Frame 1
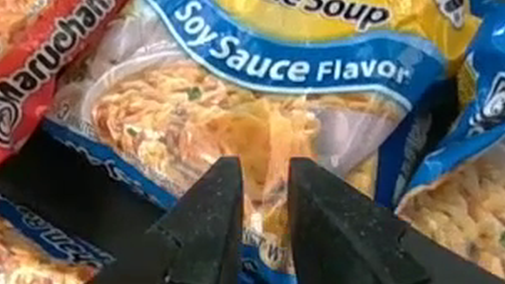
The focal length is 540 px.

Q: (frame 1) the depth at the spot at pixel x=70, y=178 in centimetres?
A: The spot at pixel x=70, y=178 sits about 19.5 centimetres away.
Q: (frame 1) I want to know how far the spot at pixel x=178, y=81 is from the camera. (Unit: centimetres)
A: 16.2 centimetres from the camera.
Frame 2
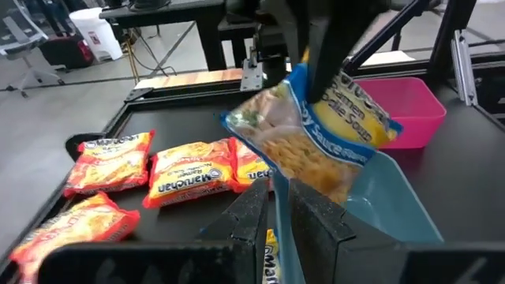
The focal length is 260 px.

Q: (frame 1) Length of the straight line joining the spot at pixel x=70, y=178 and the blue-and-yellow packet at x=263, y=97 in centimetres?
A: ~8.7 centimetres
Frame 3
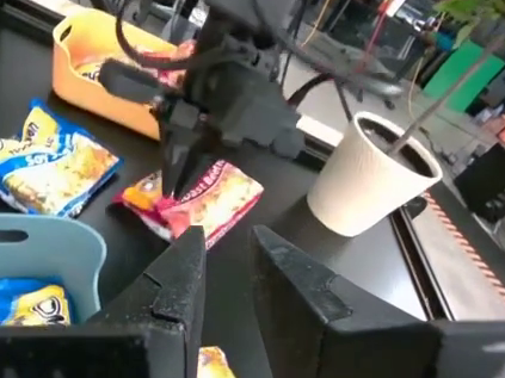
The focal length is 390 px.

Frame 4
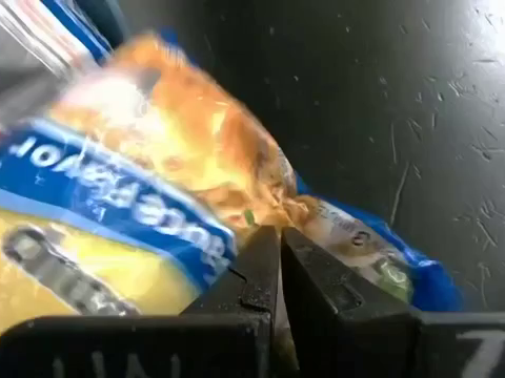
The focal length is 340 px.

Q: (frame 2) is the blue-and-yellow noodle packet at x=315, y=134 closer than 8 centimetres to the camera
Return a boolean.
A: false
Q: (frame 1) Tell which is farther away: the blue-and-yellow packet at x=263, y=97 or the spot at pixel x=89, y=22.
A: My answer is the spot at pixel x=89, y=22.
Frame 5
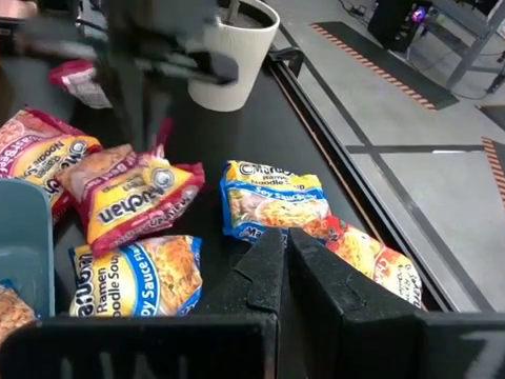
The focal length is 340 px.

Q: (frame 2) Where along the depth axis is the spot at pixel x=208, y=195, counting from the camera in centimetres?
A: About 39.5 centimetres from the camera.
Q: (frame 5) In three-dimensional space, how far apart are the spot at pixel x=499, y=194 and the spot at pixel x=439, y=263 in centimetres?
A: Somewhere around 84.2 centimetres.
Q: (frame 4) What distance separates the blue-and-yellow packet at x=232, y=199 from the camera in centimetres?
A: Maybe 10.3 centimetres.
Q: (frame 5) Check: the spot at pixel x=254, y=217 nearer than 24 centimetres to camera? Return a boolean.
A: false
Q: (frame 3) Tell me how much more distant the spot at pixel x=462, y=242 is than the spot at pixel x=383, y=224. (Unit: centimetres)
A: Roughly 218.1 centimetres.
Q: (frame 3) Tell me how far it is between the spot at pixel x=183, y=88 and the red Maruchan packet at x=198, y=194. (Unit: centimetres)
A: About 10.3 centimetres, straight-line.
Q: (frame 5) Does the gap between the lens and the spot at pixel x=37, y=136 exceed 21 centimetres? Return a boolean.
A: true
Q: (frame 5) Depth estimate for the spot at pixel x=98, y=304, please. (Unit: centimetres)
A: The spot at pixel x=98, y=304 sits about 26.4 centimetres away.
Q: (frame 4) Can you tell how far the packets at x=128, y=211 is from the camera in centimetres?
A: I'd say 8.9 centimetres.
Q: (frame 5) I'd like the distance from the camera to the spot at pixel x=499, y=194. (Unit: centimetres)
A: 202.9 centimetres from the camera.
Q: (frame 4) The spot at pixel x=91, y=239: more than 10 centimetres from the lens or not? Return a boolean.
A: false
